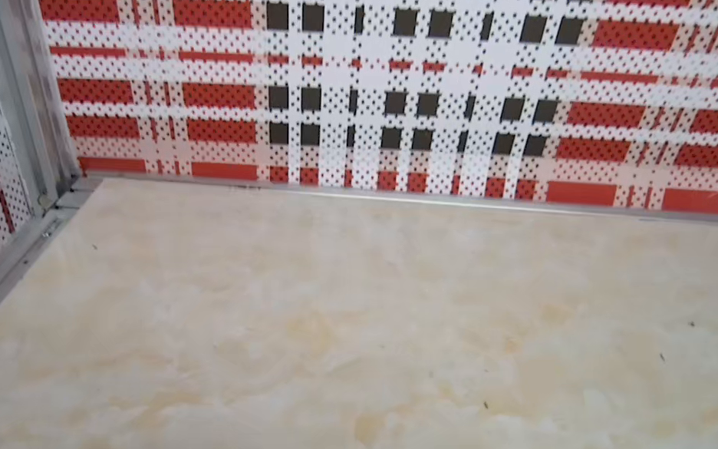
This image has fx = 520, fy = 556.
- The surface at <525, 420> vs the surface at <191, 208>: is the first one farther from the camera?
- Nope.
- Estimate depth: the surface at <612, 374>. Report lengths in meters.
- Approx. 0.326 metres.
- I want the one farther from the camera, the surface at <251, 262> or the surface at <412, 414>.
- The surface at <251, 262>.
- Between the surface at <435, 39> and the surface at <191, 208>, what's the distance in meters?
- Approx. 0.255 metres.
- Straight-line distance, the surface at <251, 262> to the surface at <612, 374> in meters?
- Approx. 0.252 metres.
- what's the real distance the surface at <397, 378> to the surface at <412, 414>
Report lengths in meters.
- Approx. 0.025 metres.
- Depth of the surface at <397, 378> from the viewer in meters?
- Approx. 0.309 metres.
- Please tell me the depth of the surface at <435, 39> as seen from the camera. Report lengths in meters.
- Approx. 0.467 metres.
